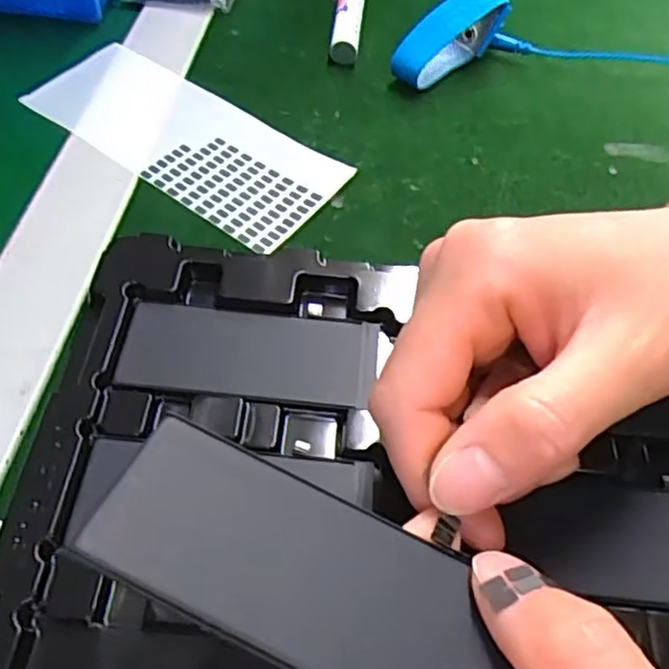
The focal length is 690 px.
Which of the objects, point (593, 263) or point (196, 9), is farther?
point (196, 9)

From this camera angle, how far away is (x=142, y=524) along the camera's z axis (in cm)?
13.7

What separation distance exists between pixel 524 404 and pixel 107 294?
16.7 cm

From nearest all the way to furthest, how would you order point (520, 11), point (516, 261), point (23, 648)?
1. point (516, 261)
2. point (23, 648)
3. point (520, 11)

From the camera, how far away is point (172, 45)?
0.368 meters

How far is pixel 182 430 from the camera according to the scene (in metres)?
0.155

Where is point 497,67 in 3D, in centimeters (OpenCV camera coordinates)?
(9.1, -14.9, 37.7)

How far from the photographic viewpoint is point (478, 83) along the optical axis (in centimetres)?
36.8

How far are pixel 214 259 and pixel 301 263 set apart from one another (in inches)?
1.38

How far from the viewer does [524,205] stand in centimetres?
31.8

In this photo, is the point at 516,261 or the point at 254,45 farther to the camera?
the point at 254,45

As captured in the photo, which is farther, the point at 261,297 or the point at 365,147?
the point at 365,147

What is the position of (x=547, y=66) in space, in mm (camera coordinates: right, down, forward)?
(119, -149, 376)

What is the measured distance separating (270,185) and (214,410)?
0.122 metres

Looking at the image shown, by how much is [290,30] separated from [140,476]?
312 millimetres

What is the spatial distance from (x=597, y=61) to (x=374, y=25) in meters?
0.127

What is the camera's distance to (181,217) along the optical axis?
0.299 metres

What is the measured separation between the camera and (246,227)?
0.296m

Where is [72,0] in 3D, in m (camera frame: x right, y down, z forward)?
(-0.141, -0.179, 0.364)

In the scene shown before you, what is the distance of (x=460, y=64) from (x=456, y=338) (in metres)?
0.263

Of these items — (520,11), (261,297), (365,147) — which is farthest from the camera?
(520,11)

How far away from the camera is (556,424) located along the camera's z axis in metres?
0.150

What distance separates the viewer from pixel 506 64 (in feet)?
1.241
